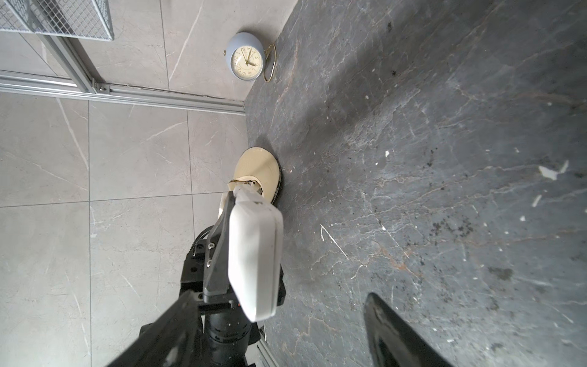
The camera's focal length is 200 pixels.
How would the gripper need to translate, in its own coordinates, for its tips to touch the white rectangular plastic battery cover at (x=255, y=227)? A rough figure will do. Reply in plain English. To touch the white rectangular plastic battery cover at (x=255, y=227), the robot must shift its gripper 11 mm left, 25 mm up and 19 mm forward.
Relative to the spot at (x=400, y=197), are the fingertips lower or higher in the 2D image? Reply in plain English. In the 2D image, the fingertips appear lower than the spot at (x=400, y=197).
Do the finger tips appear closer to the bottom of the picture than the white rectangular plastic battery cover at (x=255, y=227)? Yes.
